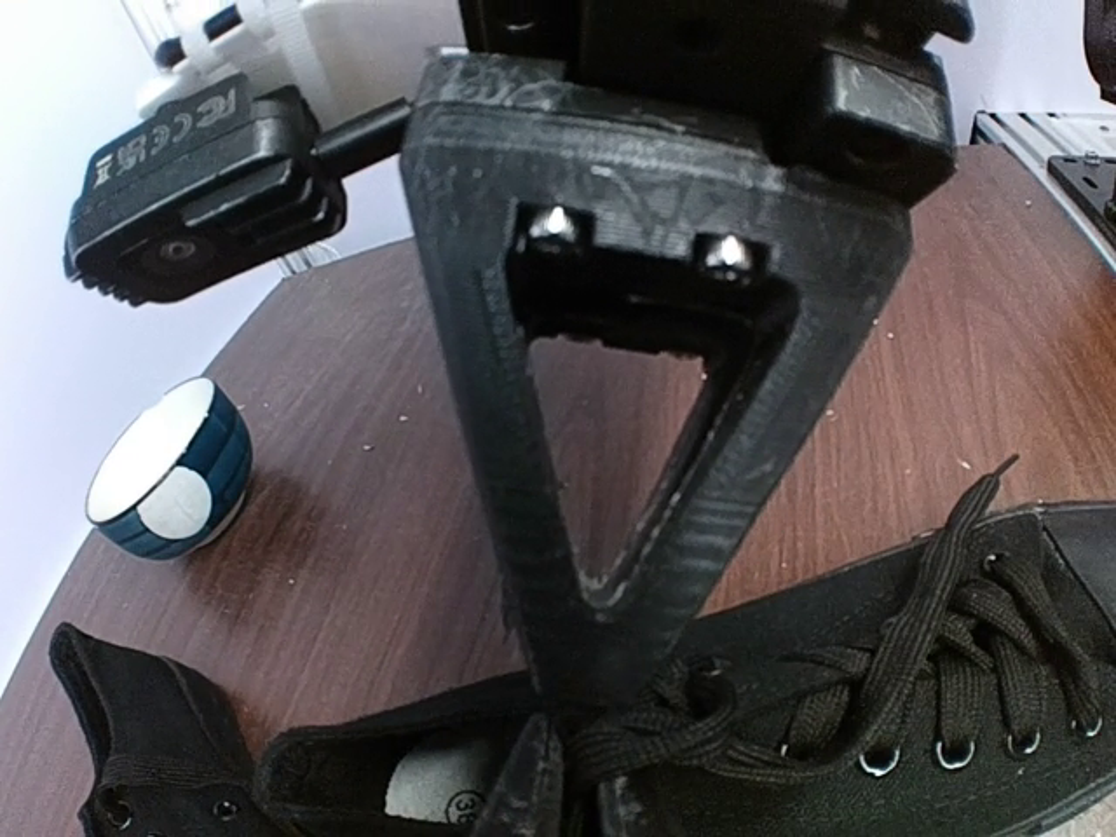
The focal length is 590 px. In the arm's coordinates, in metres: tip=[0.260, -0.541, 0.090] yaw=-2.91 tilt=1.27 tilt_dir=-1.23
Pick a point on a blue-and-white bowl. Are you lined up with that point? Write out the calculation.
Blue-and-white bowl: pixel (168, 489)
Going straight down, the gripper lands at: (579, 739)
Gap right in the picture: about -0.220 m
Gap up in the picture: about 0.129 m
Picture right, in the arm's axes = (cos(yaw), sin(yaw)) = (cos(-2.91), sin(-2.91)) = (-0.973, -0.230)
Picture up, in the arm's axes = (-sin(yaw), cos(yaw)) = (0.230, -0.973)
Move = gap right * picture right + gap up * picture up = -0.220 * (-0.973, -0.230) + 0.129 * (0.230, -0.973) = (0.244, -0.075) m
Goal = tip + move = (0.260, -0.541) + (0.244, -0.075) = (0.504, -0.616) m
Length of the move = sqrt(0.244^2 + (-0.075)^2) = 0.255 m
Lined up (within 0.02 m)? 0.255 >= 0.02, so no
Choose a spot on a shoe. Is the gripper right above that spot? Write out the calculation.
Shoe: pixel (925, 689)
Going straight down, the gripper lands at: (579, 739)
Gap right in the picture: about 0.068 m
Gap up in the picture: about 0.006 m
Picture right, in the arm's axes = (cos(yaw), sin(yaw)) = (cos(-2.91), sin(-2.91)) = (-0.973, -0.230)
Picture up, in the arm's axes = (-sin(yaw), cos(yaw)) = (0.230, -0.973)
Move = gap right * picture right + gap up * picture up = 0.068 * (-0.973, -0.230) + 0.006 * (0.230, -0.973) = (-0.065, -0.021) m
Goal = tip + move = (0.260, -0.541) + (-0.065, -0.021) = (0.195, -0.562) m
Length of the move = sqrt((-0.065)^2 + (-0.021)^2) = 0.068 m
Lined up (within 0.02 m)? 0.068 >= 0.02, so no
